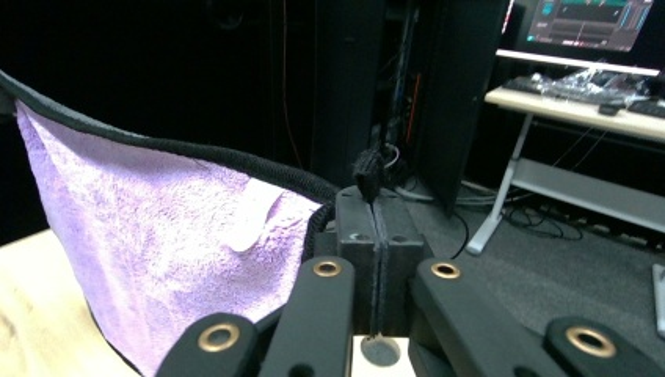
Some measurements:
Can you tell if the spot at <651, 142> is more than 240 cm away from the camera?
No
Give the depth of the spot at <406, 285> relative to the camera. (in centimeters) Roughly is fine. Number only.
8
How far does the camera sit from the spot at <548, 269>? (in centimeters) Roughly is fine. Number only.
165
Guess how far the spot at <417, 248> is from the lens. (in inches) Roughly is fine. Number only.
3
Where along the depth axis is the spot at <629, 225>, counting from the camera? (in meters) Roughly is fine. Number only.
1.89
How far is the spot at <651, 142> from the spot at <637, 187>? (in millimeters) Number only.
238
